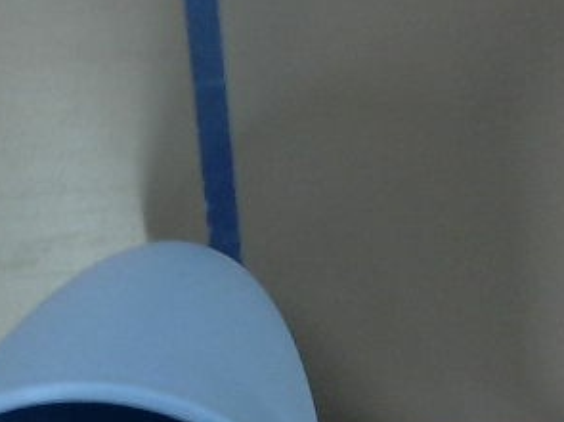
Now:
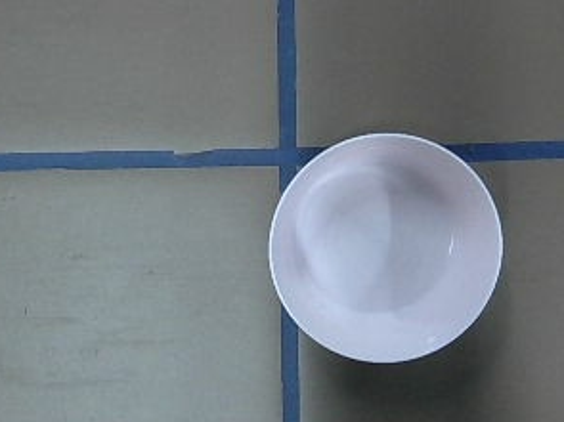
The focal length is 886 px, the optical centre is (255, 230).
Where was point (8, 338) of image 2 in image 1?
out of view
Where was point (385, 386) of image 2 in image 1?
out of view
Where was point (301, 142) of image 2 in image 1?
out of view
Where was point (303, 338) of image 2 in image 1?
out of view
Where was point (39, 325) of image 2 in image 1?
out of view
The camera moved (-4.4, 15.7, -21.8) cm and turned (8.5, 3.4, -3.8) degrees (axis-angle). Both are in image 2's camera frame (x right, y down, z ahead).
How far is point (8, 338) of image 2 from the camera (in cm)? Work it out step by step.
Match in image 1: out of view, so can't triangulate
Estimated depth ≈ 51.1 cm
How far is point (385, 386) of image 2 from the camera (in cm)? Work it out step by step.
Match in image 1: out of view, so can't triangulate
Estimated depth ≈ 50.9 cm
